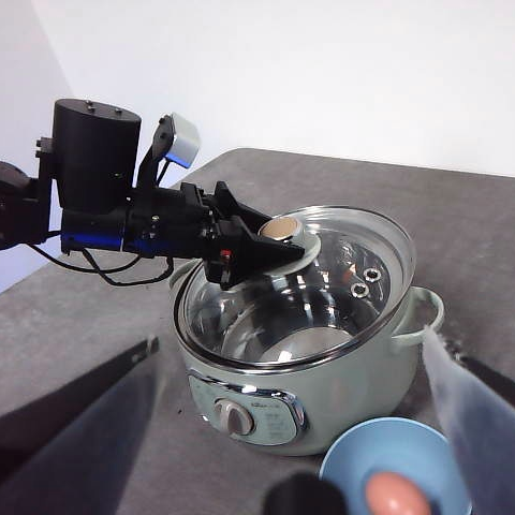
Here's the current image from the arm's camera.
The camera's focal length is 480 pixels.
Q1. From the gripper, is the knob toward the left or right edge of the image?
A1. left

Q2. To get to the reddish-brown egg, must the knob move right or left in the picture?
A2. right

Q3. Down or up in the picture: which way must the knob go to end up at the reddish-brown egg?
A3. down

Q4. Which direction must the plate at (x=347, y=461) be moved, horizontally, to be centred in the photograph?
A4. left

